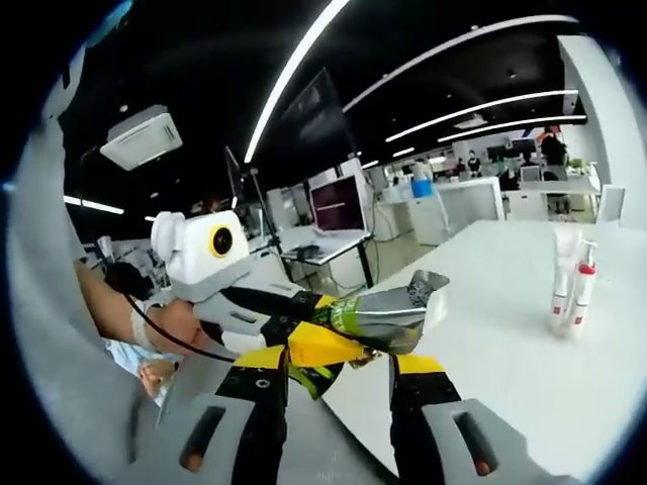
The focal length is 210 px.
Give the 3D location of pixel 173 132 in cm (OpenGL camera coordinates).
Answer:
(-190.3, 140.6, -164.7)

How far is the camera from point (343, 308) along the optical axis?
0.430 feet

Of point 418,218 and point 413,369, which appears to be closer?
point 413,369

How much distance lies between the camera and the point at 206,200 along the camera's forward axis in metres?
4.013

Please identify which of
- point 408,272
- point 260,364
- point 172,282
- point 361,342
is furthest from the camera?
point 408,272

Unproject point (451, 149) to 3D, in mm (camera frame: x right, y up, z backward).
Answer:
(3330, 3021, -5027)

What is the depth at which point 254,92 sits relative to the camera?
2.030 meters

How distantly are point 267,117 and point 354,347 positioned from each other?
327.8cm

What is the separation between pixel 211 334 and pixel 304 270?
2.691 m

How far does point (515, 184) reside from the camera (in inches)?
63.88

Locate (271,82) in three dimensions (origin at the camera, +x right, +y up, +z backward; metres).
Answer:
(-0.813, 2.137, -1.947)

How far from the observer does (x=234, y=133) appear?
9.297ft

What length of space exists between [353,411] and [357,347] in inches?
9.00

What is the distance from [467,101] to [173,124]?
512.2 centimetres

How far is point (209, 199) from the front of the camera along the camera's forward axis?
401.2cm

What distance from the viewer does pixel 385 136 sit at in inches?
189.14

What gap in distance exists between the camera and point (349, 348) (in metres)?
0.123

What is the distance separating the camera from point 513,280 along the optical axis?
0.419 m

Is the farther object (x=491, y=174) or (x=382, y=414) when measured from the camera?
(x=491, y=174)

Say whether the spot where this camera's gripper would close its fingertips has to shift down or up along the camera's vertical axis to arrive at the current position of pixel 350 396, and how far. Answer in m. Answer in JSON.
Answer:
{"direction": "down", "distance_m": 0.180}

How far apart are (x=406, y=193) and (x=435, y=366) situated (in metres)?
3.437

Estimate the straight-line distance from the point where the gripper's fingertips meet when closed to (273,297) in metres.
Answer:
0.079

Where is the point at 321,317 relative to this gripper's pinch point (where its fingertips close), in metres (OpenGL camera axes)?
(-0.021, 0.011, -0.013)

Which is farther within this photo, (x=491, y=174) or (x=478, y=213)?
(x=491, y=174)

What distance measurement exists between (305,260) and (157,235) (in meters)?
0.628

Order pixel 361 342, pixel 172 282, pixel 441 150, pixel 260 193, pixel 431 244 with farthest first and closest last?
pixel 441 150, pixel 431 244, pixel 260 193, pixel 172 282, pixel 361 342

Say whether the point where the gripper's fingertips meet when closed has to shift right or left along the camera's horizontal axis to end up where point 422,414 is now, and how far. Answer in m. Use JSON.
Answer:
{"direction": "right", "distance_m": 0.017}
